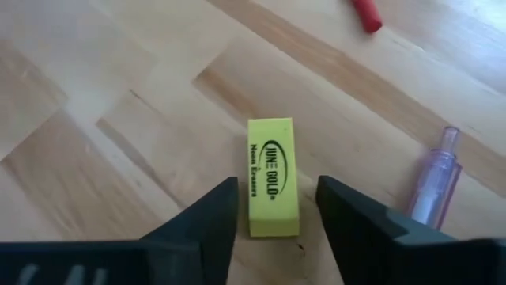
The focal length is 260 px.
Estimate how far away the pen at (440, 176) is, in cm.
11.1
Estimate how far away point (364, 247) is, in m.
0.071
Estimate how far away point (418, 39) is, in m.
0.123
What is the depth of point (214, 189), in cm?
8.9
